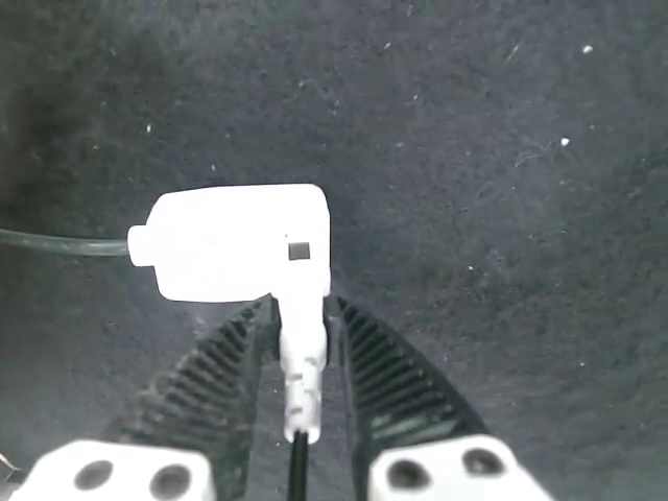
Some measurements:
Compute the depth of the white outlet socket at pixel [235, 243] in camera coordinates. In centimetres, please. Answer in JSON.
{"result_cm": 12.7}
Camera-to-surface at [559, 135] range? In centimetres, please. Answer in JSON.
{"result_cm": 11.8}
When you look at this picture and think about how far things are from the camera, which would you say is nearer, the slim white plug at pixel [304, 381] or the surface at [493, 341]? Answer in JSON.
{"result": "slim white plug at pixel [304, 381]"}
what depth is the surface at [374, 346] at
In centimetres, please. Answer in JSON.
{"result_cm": 10.8}
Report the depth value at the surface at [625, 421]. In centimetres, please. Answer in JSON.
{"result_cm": 17.4}
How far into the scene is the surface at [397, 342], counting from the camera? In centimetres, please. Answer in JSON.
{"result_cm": 10.8}
